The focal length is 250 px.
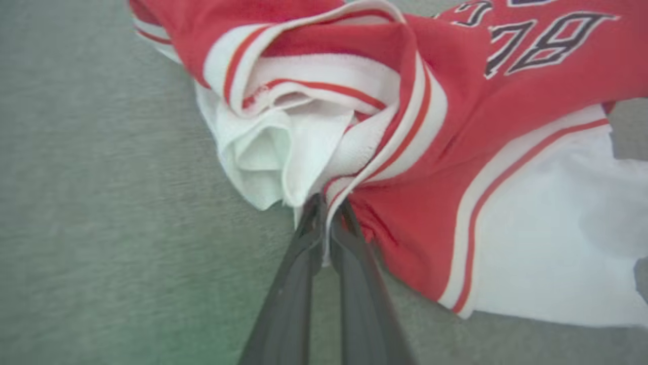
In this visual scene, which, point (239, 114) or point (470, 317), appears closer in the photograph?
point (239, 114)

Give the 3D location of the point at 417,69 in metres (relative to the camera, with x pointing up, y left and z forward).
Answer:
(0.046, -0.035, 0.092)

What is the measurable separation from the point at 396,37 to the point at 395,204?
0.068m

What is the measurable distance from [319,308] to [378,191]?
0.056 m

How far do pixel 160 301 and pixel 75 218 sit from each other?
0.050m

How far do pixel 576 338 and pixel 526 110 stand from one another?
0.124 m

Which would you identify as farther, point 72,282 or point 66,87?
point 66,87

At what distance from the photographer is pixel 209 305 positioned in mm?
94

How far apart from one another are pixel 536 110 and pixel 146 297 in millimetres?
187

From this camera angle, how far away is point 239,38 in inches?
3.51

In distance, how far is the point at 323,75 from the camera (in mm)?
102

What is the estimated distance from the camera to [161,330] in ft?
0.291

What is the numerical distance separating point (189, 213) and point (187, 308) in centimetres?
3.8

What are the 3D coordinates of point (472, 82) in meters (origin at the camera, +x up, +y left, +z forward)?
(0.046, -0.063, 0.102)

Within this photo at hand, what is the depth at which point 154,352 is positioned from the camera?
0.086 meters

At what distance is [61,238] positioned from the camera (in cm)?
9.2

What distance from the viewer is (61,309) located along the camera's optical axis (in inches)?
3.32

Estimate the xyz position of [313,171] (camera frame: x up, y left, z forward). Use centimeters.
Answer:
(0.8, 0.4, 9.5)

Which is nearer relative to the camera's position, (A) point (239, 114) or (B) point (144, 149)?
(A) point (239, 114)

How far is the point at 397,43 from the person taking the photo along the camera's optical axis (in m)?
0.097

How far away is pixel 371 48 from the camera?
3.97 inches
